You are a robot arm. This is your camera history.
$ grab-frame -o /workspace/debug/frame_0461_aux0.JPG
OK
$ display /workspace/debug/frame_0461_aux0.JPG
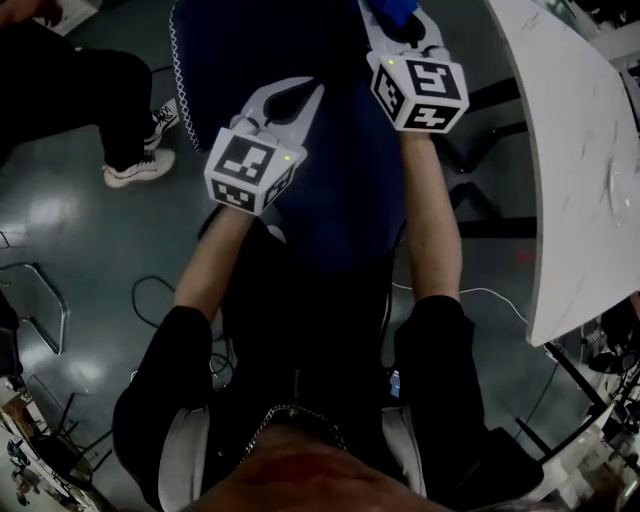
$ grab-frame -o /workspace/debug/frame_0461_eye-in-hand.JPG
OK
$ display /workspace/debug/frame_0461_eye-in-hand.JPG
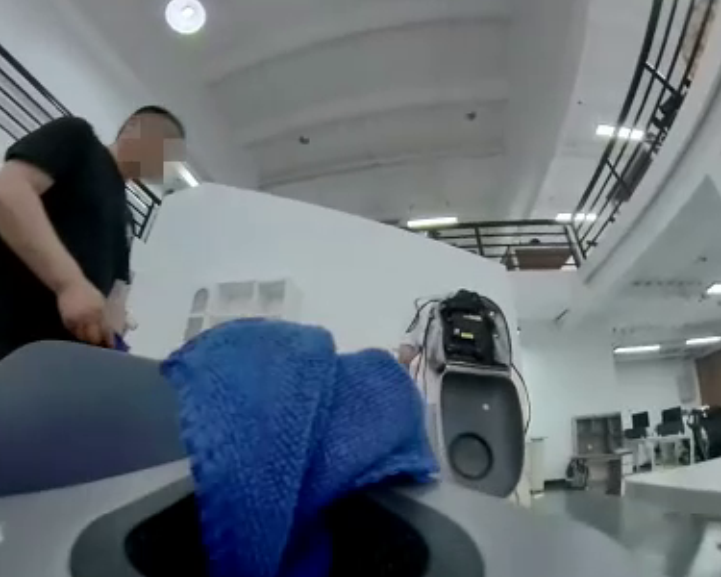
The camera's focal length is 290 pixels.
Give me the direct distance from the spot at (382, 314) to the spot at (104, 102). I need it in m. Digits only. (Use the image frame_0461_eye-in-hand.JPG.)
4.60
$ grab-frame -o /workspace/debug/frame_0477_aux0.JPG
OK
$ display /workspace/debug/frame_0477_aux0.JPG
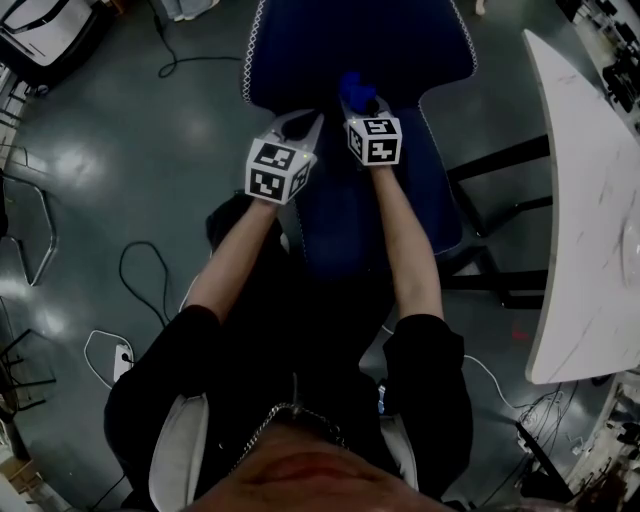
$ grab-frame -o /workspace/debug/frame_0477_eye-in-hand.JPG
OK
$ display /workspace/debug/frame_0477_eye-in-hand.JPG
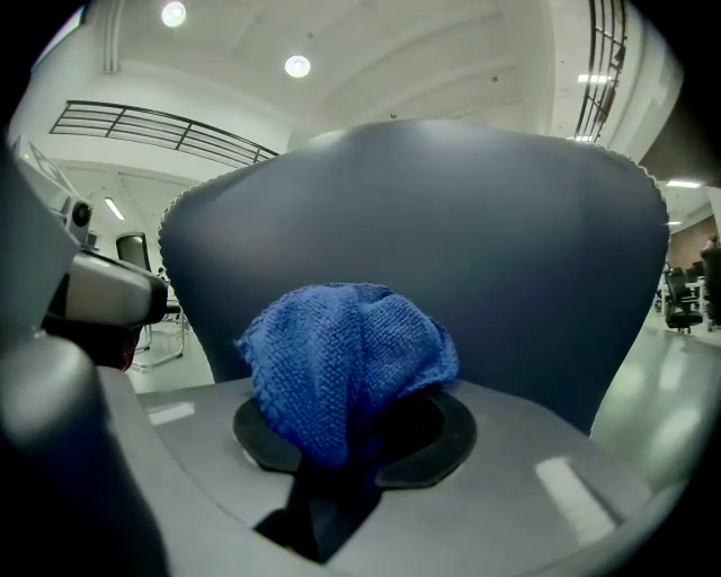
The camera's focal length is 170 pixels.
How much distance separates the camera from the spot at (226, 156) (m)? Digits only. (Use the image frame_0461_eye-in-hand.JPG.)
5.29
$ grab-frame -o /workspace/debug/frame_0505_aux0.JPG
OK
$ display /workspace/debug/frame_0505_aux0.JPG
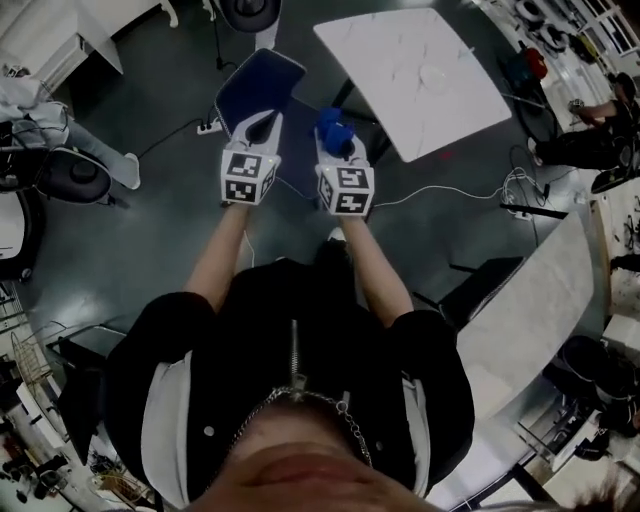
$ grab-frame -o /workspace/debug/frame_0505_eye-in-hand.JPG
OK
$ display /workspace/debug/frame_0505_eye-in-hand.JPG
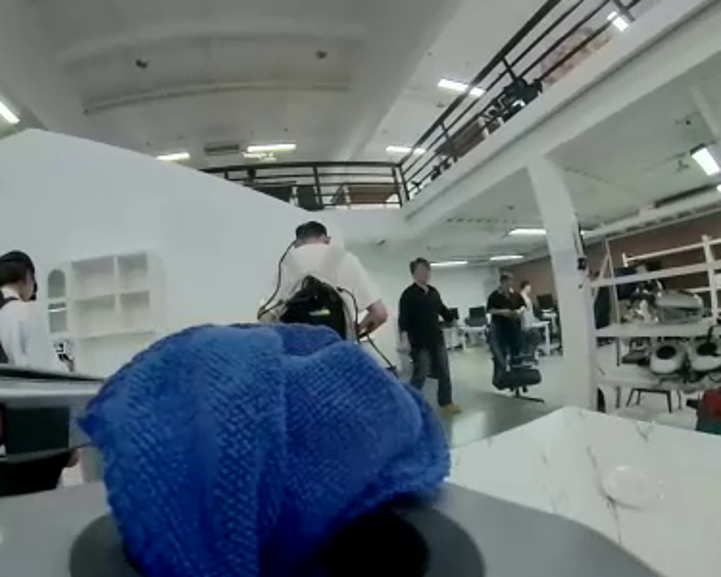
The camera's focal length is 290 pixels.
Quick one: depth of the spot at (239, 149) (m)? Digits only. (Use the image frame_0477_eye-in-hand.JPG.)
2.50
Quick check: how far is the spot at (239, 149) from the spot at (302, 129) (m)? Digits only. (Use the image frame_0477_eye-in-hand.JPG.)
2.18
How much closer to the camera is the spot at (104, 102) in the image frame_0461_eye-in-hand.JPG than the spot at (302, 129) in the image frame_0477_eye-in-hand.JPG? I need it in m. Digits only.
0.98
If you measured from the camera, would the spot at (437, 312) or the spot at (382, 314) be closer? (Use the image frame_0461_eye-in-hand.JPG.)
spot at (437, 312)
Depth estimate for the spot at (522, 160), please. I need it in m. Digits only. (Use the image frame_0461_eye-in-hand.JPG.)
5.05
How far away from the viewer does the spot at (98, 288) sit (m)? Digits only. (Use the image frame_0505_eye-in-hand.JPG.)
1.73
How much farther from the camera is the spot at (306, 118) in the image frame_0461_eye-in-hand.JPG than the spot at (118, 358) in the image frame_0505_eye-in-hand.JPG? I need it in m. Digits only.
3.36
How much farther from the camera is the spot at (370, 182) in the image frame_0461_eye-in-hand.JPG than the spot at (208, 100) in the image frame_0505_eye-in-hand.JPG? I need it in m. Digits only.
1.60
